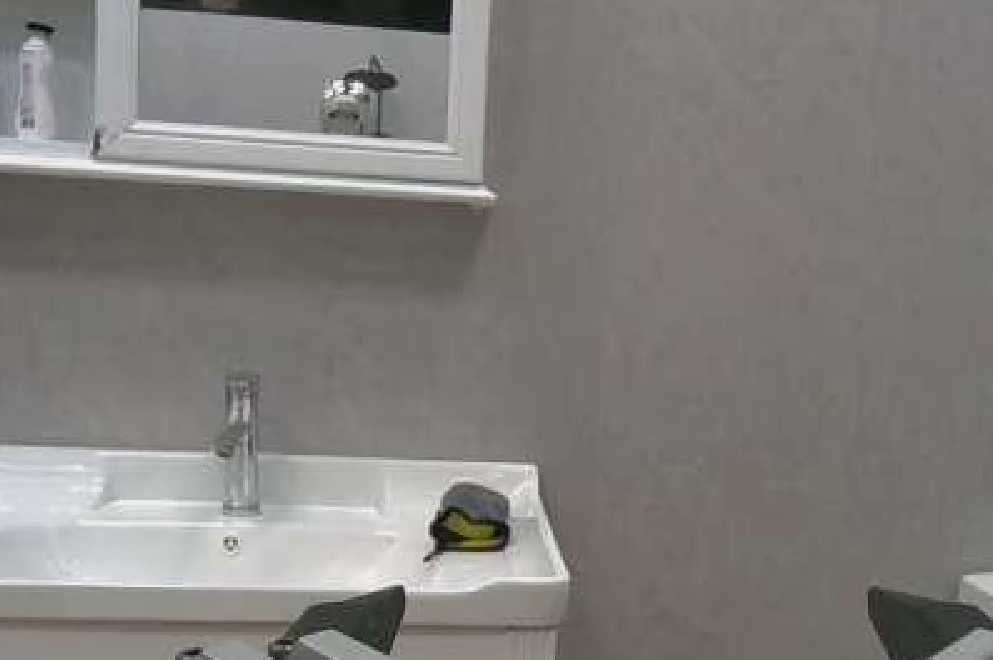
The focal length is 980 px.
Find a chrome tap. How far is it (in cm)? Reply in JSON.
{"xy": [238, 438], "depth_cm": 128.8}
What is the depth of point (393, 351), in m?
1.39
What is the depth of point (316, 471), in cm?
137.0
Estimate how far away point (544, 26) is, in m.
1.36
